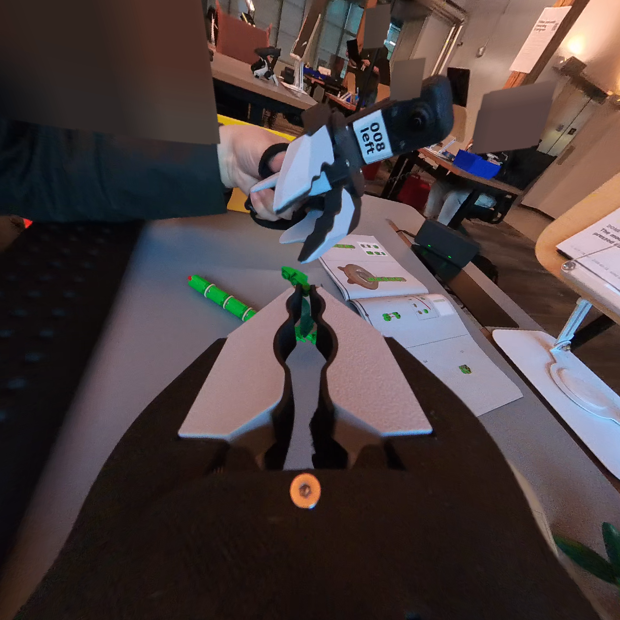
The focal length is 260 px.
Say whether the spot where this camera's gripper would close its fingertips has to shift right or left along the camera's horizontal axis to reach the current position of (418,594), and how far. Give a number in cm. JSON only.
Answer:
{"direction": "right", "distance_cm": 1.8}

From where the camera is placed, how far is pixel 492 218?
8.186 feet

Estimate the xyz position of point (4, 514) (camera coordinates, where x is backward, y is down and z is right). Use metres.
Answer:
(-0.134, 0.105, -0.157)

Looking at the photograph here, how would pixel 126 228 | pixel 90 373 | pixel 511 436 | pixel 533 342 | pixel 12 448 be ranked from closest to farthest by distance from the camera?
pixel 12 448, pixel 90 373, pixel 511 436, pixel 126 228, pixel 533 342

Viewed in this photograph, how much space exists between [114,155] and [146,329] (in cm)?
17.7

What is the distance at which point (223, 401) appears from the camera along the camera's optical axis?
72 mm

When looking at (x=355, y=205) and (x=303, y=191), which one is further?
(x=355, y=205)

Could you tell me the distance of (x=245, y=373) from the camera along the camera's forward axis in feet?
0.27

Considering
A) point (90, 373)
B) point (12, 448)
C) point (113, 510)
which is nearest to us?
point (113, 510)

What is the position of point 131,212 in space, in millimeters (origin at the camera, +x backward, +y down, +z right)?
(-296, -111, -204)

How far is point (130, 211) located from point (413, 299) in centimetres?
38.6

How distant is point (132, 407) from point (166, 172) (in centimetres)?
23.0

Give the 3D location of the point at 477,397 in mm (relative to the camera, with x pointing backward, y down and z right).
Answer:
(-312, 105, 200)

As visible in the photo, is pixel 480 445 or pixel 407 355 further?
pixel 407 355

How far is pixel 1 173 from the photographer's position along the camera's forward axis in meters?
0.24

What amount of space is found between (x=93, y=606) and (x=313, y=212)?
233mm

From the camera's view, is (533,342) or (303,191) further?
(533,342)

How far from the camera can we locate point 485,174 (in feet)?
6.60

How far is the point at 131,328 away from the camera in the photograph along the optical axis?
0.24 m

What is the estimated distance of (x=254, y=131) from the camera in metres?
0.26

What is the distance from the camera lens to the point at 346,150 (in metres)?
0.23

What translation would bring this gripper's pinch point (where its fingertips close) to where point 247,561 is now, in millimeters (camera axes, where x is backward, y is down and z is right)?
(111, 54, -8)

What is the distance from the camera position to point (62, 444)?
171mm

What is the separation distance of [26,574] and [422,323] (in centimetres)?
40.4

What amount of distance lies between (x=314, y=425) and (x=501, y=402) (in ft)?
0.81

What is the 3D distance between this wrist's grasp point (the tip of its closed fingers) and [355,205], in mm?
130

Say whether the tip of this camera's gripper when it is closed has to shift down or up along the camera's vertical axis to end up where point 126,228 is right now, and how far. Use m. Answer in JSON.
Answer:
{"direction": "up", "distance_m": 0.087}
